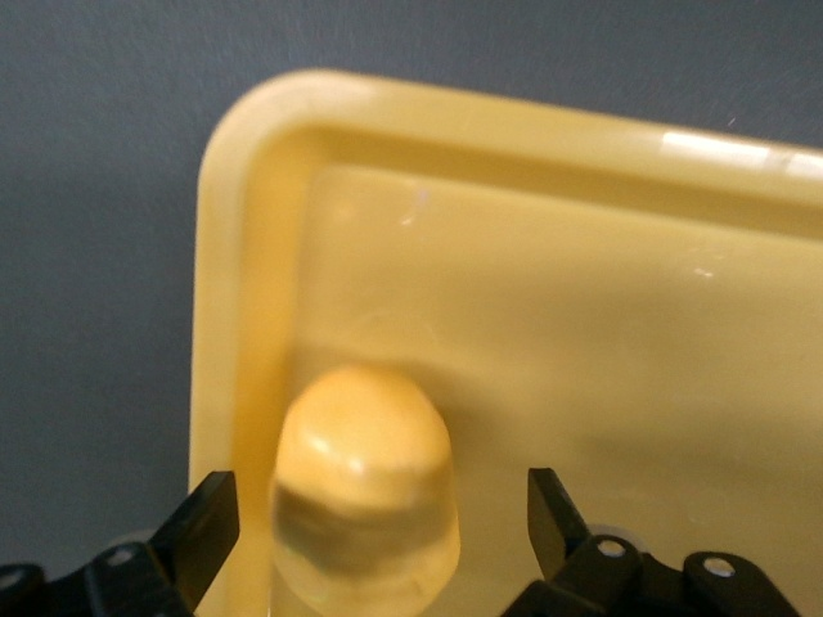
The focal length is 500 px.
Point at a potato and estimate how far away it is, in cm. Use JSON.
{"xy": [364, 482], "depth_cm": 14.0}
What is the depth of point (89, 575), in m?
0.101
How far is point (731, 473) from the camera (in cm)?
18.8
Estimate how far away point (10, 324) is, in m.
0.190
